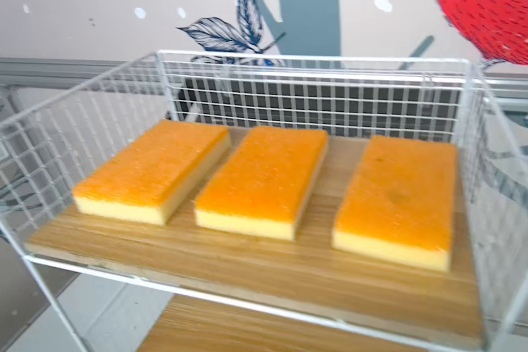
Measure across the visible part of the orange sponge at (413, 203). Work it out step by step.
Physical size ≈ 6.7 cm
Edges: (345, 195), (453, 208)
Apparent size = sqrt((453 - 345)^2 + (208 - 195)^2) = 109 px
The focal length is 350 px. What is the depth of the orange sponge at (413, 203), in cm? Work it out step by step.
Distance = focal length * physical size / apparent size = 350 * 6.7 / 109 = 21.5 cm
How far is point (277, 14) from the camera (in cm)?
48.7
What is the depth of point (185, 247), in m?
0.226
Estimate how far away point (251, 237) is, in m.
0.228
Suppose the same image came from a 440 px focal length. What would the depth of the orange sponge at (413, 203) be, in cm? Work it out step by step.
Distance = focal length * physical size / apparent size = 440 * 6.7 / 109 = 27.0 cm
